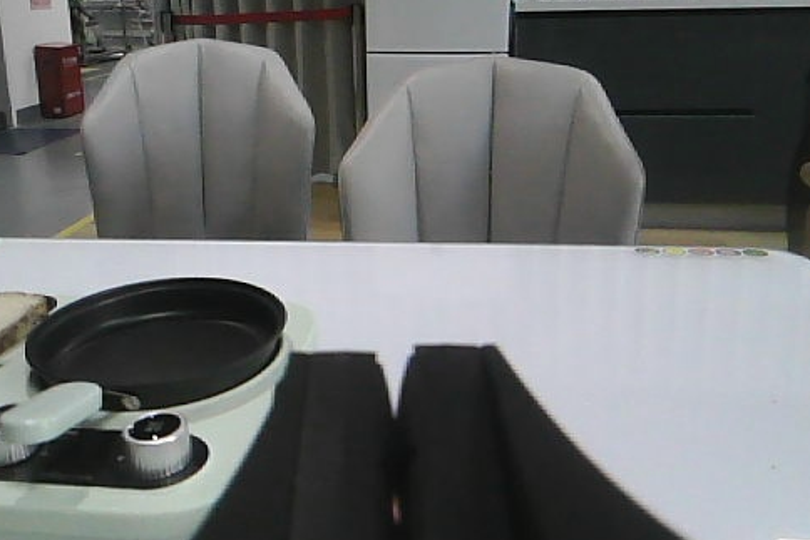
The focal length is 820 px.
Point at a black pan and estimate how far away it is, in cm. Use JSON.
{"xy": [163, 341], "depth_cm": 56.8}
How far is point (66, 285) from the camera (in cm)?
83.5
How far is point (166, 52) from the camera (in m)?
1.854
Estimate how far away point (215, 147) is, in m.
1.854
